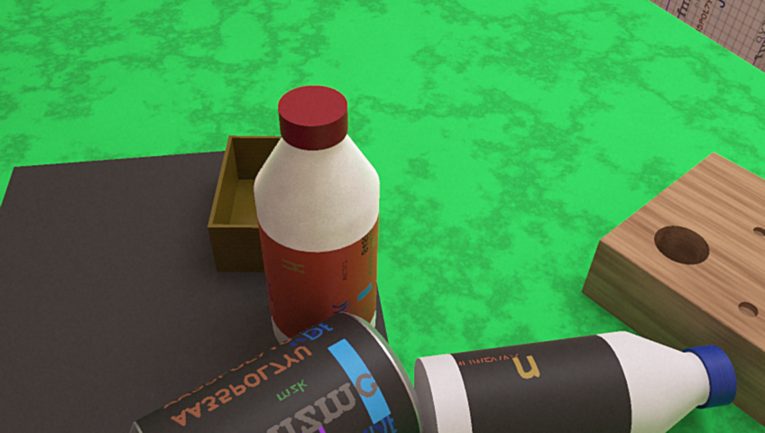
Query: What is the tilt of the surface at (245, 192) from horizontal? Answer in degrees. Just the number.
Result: 0
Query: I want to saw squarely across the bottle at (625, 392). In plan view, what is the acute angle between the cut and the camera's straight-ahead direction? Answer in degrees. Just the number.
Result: 10
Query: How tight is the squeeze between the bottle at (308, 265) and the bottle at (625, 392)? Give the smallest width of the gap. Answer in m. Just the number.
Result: 0.040
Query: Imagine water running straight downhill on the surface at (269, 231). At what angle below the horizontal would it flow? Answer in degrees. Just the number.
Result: 90
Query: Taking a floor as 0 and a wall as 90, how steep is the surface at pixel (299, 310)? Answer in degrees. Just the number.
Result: 90
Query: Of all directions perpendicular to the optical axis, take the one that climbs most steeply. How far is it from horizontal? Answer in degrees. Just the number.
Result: 46
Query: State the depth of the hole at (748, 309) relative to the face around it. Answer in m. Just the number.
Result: 0.004
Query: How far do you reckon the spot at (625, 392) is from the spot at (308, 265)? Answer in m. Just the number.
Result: 0.156
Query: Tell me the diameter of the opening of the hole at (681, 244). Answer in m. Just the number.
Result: 0.030
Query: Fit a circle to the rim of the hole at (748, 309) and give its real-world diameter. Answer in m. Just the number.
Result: 0.010
